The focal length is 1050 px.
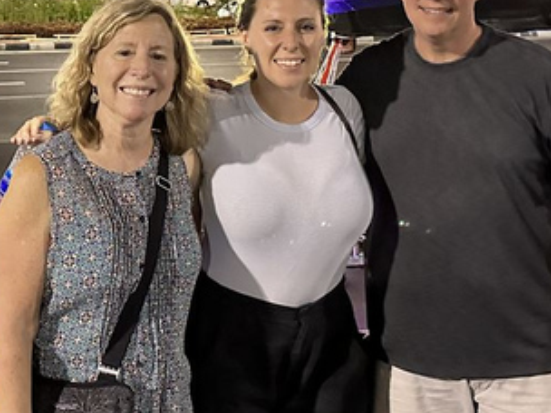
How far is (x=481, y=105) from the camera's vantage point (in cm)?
258

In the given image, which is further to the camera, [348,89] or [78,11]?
[78,11]

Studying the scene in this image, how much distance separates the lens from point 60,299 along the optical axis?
228 centimetres

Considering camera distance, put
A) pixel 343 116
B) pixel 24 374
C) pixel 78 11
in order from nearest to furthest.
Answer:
pixel 24 374
pixel 343 116
pixel 78 11

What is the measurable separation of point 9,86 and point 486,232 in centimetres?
1554

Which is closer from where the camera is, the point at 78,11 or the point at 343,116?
the point at 343,116

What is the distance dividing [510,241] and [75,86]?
1117 millimetres

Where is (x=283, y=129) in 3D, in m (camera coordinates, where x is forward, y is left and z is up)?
(2.59, -0.02, 0.19)

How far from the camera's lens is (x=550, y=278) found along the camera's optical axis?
2.67 metres

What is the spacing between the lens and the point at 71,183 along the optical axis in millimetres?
2272

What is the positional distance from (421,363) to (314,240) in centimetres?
46

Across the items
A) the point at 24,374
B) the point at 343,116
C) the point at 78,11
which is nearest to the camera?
the point at 24,374

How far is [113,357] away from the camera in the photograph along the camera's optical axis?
2337 millimetres

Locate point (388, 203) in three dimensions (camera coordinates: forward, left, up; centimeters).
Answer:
(271, -29, 1)

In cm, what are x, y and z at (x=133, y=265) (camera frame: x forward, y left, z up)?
(233, 31, -13)

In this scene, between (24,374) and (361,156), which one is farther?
(361,156)

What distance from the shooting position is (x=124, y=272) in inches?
91.0

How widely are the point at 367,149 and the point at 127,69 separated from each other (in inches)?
27.7

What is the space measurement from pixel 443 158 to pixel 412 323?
0.43m

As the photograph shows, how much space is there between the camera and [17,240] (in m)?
2.22

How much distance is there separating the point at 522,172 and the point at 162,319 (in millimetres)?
938

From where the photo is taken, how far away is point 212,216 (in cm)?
255

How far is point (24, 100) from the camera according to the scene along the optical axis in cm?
1537
